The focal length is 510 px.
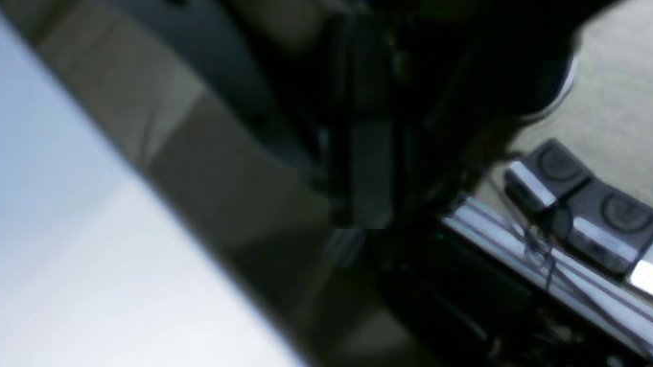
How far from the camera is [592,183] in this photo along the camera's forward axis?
30.30 inches

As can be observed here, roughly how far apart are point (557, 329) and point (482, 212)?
0.20m

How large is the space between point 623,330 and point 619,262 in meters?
0.09

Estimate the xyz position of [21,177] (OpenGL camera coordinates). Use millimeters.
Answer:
(-141, 3, -251)

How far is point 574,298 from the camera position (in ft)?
2.40

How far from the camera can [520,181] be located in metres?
0.81

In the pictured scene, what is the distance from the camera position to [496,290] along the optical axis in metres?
0.78

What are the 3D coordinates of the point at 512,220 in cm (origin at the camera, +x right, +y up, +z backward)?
(29.9, -6.1, -81.5)

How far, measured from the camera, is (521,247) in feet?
2.60

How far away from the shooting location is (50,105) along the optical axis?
10.24 inches

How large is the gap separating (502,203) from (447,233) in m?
0.10

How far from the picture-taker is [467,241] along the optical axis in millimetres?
836

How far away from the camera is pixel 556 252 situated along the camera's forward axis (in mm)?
764

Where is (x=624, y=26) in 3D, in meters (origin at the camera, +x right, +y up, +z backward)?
(0.514, 0.271, -0.846)

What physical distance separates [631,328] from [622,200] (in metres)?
0.18

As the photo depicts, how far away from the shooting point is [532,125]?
87.4cm
